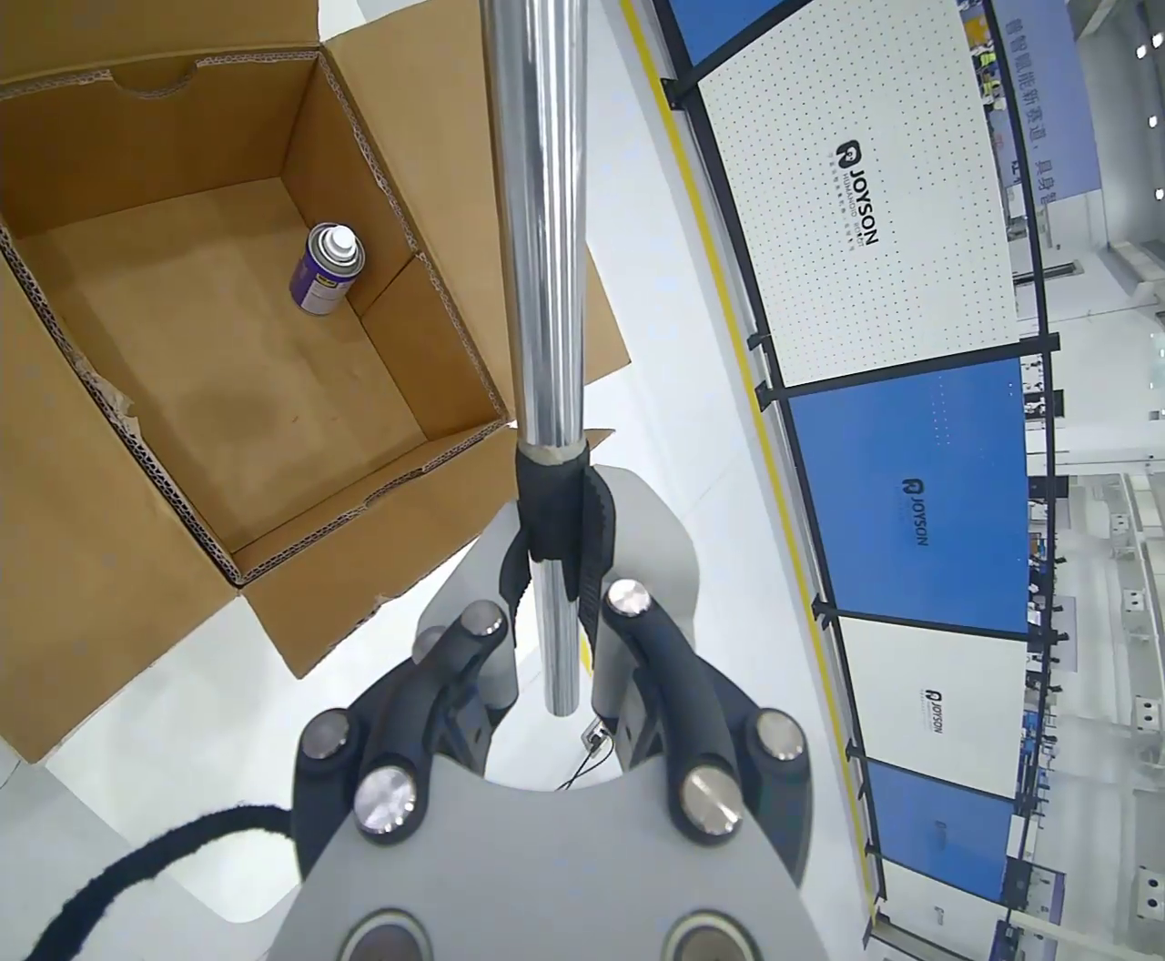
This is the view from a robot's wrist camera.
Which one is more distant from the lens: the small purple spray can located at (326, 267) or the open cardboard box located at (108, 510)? the small purple spray can
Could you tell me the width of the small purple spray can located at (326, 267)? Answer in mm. roughly 45 millimetres
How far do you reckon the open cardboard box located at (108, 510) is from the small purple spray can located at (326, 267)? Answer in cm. roughly 23.3 centimetres
